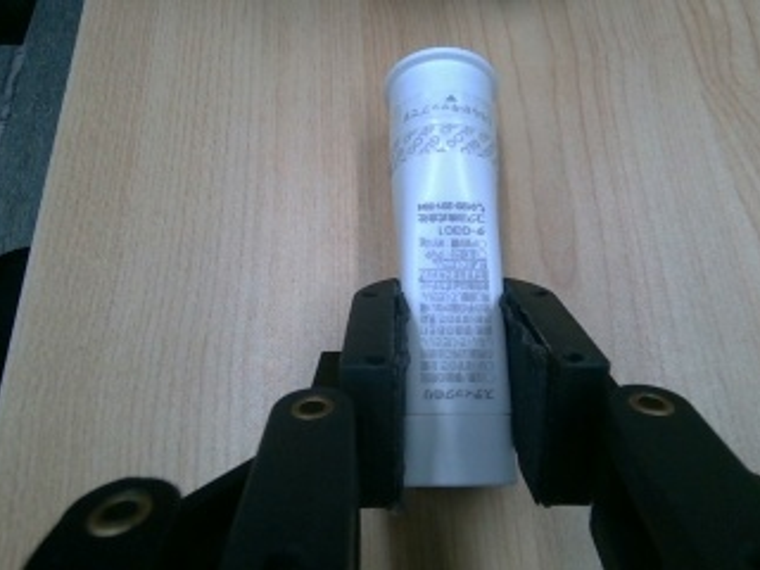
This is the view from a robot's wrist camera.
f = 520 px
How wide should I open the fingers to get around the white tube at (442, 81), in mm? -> roughly 16 mm
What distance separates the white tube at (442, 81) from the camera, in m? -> roughly 0.107 m
